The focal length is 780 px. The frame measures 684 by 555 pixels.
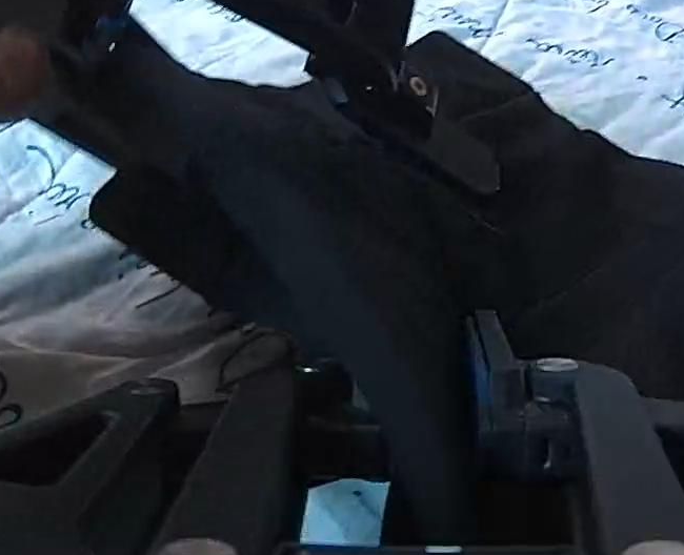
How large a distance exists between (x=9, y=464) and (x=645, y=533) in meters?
0.061

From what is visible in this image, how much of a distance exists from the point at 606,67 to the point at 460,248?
176 millimetres

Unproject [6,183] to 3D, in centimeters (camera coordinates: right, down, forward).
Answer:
(-11.6, -2.9, 25.2)

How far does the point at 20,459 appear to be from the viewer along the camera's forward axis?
0.076m

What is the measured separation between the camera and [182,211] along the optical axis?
16.7 centimetres

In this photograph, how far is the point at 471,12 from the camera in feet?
1.154

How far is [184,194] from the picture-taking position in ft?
0.547

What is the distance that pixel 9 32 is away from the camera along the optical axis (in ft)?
0.450

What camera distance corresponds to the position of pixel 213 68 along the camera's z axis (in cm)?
31.3

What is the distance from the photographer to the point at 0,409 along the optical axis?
174mm

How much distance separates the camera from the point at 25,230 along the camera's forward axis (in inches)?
9.13

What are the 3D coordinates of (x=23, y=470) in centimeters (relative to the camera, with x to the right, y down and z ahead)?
(-3.3, 2.1, 7.6)

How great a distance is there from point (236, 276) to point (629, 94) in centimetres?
19.5

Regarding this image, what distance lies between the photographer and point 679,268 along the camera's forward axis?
17.2 cm

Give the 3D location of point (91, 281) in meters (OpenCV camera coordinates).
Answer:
(-0.070, 0.003, 0.213)
